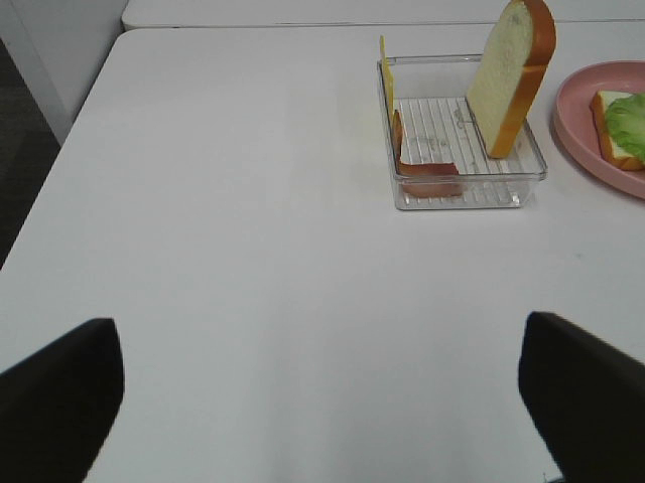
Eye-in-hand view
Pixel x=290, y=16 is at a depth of 0.699 metres.
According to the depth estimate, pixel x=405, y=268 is 0.425 metres from the camera.
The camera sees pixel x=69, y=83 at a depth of 0.553 metres.
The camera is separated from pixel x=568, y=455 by 0.103 metres.
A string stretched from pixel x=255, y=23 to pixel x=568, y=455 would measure 0.681 metres.
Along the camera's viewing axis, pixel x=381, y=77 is 0.529 metres out.
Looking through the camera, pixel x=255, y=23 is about 0.688 metres away.
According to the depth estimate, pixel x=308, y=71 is 0.615 metres from the camera.
